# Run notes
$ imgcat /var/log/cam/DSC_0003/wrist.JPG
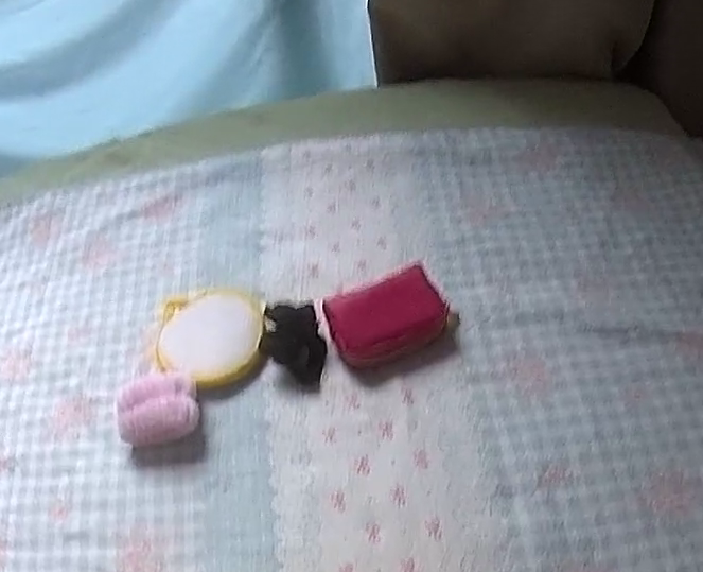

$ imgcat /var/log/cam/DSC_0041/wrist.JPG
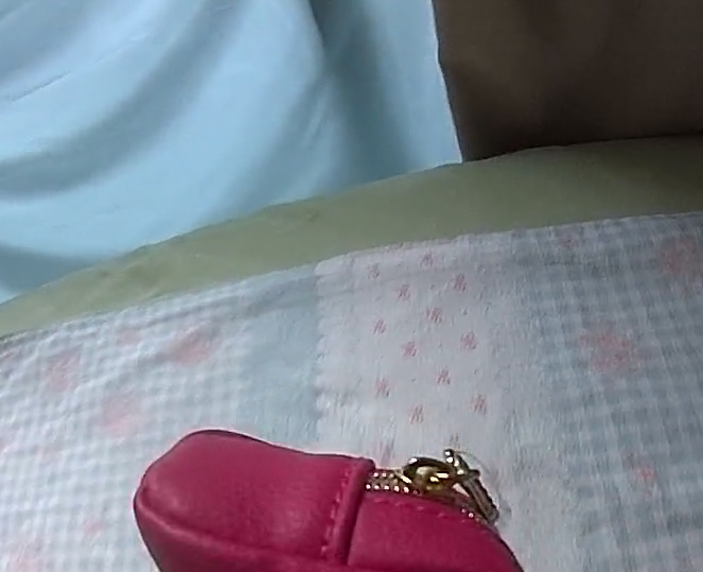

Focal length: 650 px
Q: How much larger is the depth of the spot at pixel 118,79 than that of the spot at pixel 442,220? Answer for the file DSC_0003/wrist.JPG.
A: 34.0 centimetres
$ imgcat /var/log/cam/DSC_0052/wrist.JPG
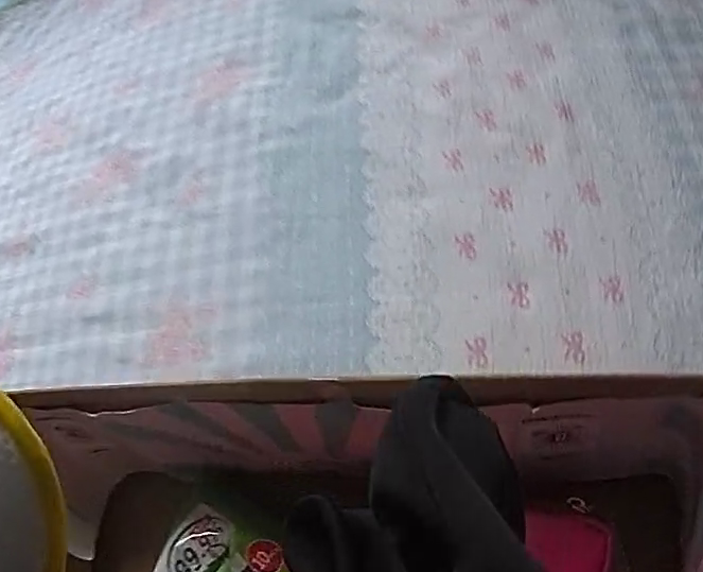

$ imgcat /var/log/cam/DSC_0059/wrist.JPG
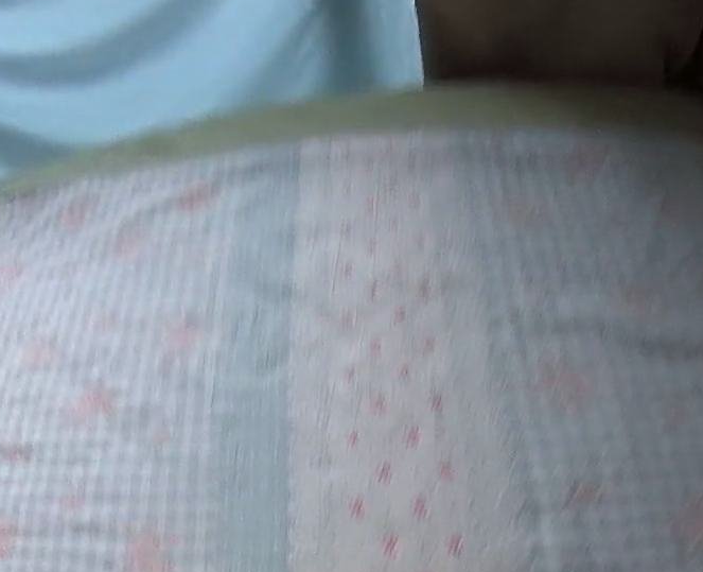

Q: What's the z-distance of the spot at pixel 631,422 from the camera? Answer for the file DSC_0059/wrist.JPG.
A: 46.8 centimetres
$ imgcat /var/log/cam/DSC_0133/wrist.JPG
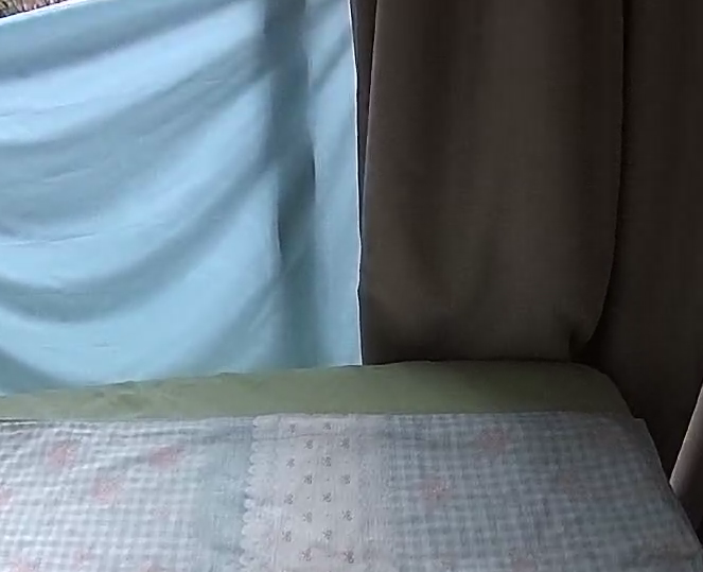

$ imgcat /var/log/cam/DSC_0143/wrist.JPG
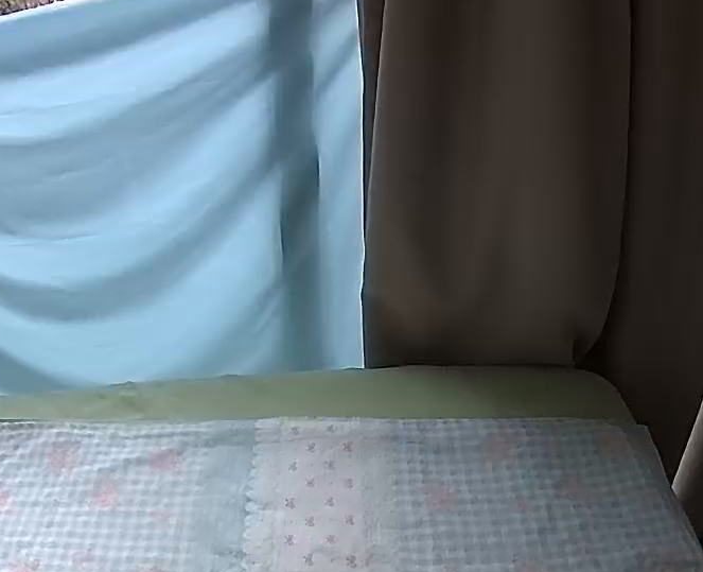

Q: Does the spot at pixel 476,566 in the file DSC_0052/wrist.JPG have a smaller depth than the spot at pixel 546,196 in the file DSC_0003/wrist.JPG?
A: yes
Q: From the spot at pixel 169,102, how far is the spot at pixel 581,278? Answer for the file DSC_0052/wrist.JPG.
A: 33.0 centimetres
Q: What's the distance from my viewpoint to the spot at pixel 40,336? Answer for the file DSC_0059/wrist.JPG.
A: 63.5 centimetres
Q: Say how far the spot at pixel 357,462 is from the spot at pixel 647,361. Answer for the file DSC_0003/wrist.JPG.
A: 26.9 centimetres
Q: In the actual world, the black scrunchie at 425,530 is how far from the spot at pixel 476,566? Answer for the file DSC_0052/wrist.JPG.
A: 1.1 centimetres
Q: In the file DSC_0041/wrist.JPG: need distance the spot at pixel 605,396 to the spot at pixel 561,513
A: 9.6 centimetres
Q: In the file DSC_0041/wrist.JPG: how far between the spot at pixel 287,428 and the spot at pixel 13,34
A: 64.6 centimetres
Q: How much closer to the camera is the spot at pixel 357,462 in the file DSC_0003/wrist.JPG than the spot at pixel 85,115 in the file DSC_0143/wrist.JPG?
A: 48.2 centimetres
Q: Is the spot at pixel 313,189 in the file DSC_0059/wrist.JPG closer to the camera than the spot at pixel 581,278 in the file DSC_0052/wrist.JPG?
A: no
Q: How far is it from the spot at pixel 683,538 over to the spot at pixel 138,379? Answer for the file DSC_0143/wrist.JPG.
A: 98.2 centimetres
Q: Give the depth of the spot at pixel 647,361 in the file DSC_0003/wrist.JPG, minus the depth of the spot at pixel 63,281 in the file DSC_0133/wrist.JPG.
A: -58.4 centimetres
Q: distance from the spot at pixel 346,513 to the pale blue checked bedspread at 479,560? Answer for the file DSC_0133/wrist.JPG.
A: 16.6 centimetres
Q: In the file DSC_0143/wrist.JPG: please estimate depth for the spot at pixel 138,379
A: 120.2 centimetres
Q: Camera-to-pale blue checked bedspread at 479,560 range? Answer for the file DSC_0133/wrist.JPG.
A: 64.4 centimetres
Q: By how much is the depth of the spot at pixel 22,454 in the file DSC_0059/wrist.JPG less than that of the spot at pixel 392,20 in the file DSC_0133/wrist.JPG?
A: 22.1 centimetres
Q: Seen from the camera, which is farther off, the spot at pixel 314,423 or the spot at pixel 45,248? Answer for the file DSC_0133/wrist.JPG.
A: the spot at pixel 45,248
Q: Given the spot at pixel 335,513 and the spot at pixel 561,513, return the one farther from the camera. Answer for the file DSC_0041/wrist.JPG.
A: the spot at pixel 561,513
